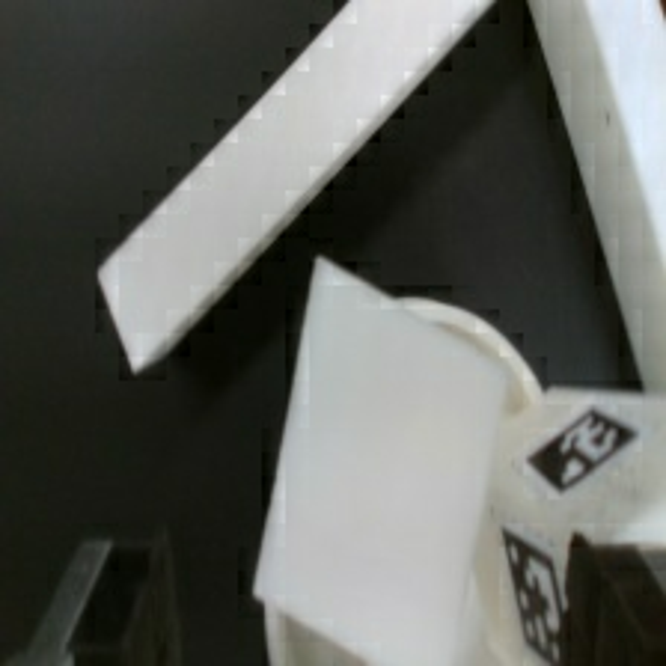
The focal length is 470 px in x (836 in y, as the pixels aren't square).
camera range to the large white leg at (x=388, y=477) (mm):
81
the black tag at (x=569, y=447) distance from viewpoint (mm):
116
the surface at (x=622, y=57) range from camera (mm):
145
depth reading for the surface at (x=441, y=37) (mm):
143
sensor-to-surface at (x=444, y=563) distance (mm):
81
